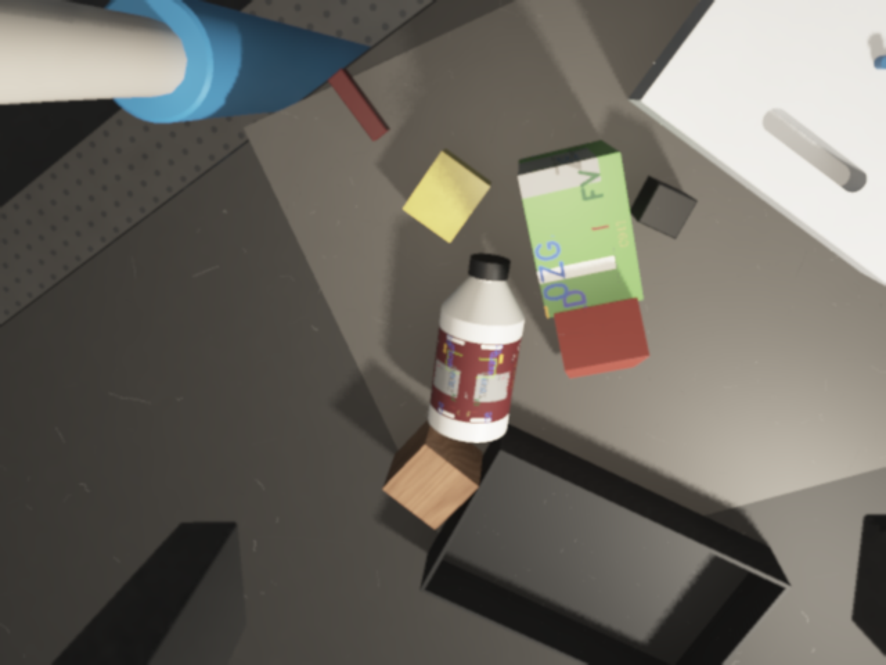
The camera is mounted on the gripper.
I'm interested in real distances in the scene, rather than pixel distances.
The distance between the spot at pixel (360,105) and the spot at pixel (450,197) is 3.6 in.
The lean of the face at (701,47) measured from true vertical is 90 degrees.
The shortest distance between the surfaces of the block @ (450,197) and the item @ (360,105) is 1.6 in.
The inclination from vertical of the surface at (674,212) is 90 degrees.
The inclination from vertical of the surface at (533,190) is 90 degrees.
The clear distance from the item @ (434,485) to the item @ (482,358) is 0.5 in.
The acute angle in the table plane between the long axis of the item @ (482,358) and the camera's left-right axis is 83 degrees.
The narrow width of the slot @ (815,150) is 0.6 in.
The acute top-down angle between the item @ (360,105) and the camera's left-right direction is 53 degrees.
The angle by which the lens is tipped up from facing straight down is 21 degrees.
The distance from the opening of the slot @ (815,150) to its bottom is 1.0 in.
